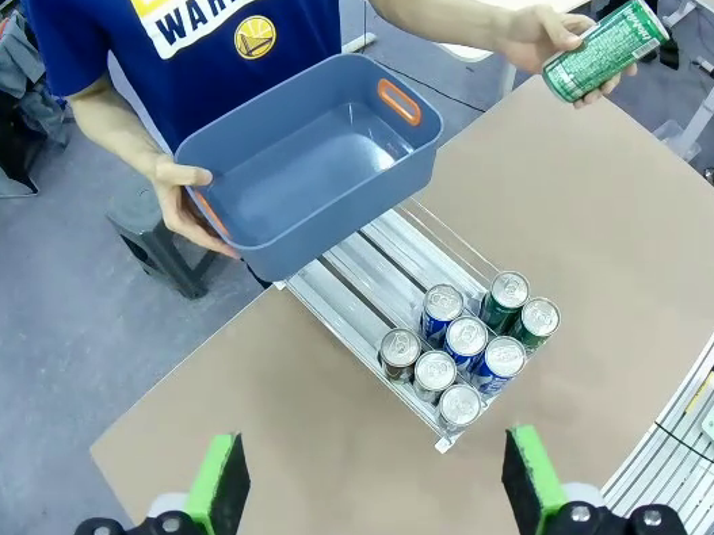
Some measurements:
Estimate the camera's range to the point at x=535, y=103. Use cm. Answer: Approx. 90.4 cm.
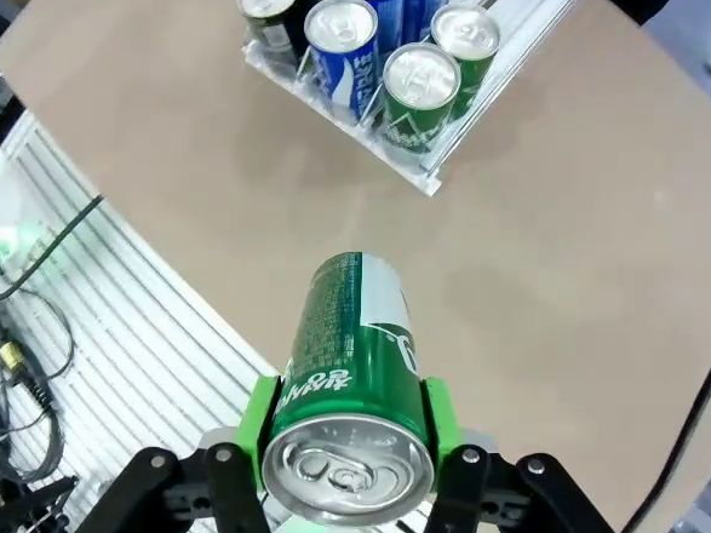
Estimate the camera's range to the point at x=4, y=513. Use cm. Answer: Approx. 34.1 cm.
